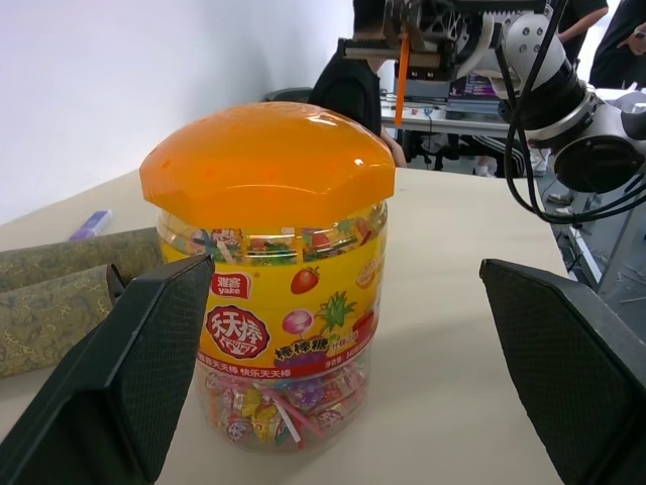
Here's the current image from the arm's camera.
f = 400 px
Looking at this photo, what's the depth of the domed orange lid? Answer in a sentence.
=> In camera coordinates, the domed orange lid has a depth of 167mm.
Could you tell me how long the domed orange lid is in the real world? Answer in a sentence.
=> A ruler laid along the domed orange lid would read about 124mm.
